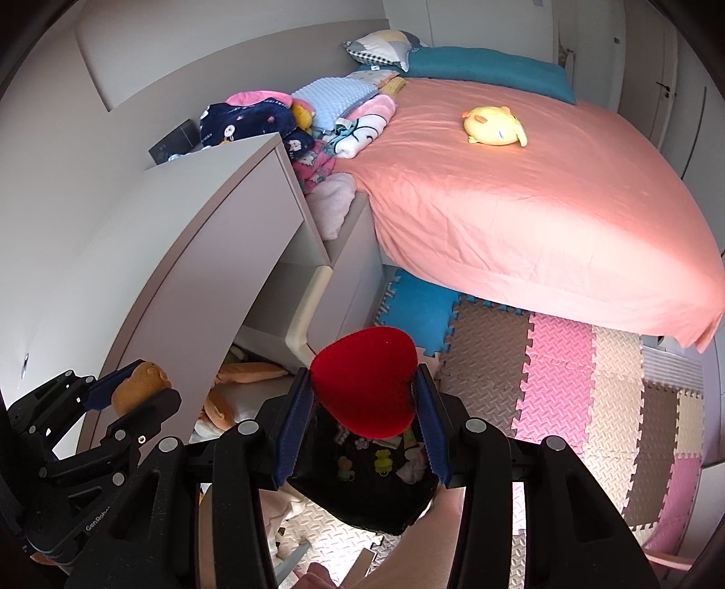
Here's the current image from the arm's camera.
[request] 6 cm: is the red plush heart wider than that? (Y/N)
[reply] N
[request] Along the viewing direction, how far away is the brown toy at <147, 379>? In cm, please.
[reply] 12.3 cm
